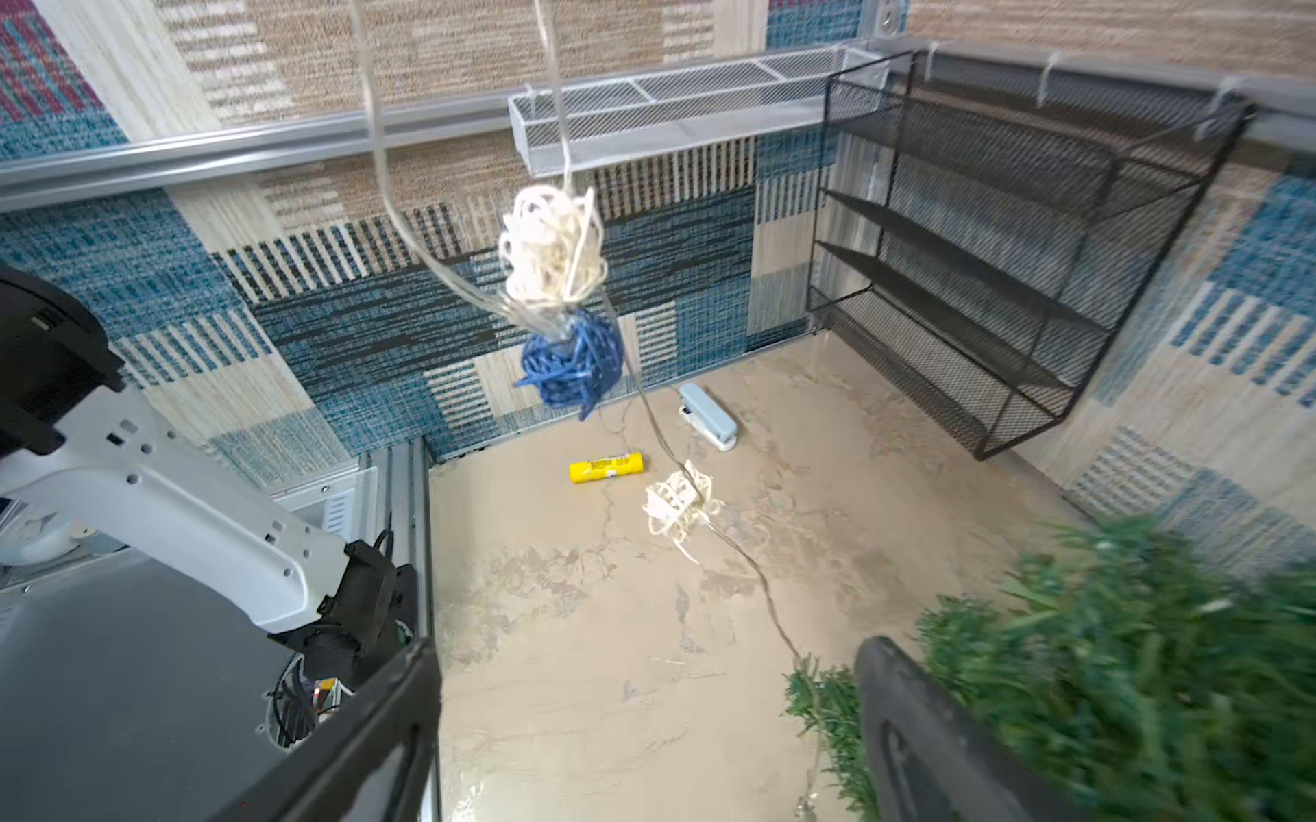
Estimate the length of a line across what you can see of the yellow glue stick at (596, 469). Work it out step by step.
Real span ≈ 9.9 cm
Opposite edges: (569, 474), (642, 461)
Span in pixels = sqrt((642 - 569)^2 + (474 - 461)^2) = 74 px
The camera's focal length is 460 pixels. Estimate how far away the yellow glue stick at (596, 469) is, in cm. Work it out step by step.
Distance = focal length * real span / span in pixels = 460 * 9.9 / 74 = 61.5 cm
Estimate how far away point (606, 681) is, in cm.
45.0
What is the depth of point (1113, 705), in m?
0.15
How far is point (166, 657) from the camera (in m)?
0.50
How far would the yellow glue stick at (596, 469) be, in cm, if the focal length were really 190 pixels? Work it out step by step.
Distance = focal length * real span / span in pixels = 190 * 9.9 / 74 = 25.4 cm
